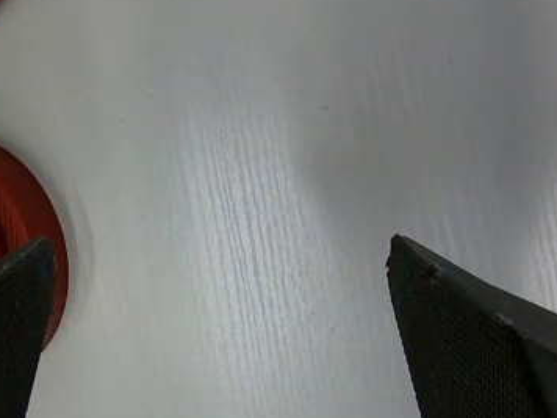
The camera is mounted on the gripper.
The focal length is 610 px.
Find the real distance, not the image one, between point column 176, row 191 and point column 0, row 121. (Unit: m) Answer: 0.090 m
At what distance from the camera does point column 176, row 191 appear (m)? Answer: 0.240 m
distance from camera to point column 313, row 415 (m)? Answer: 0.239 m
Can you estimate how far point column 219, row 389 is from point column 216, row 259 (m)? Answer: 0.054 m
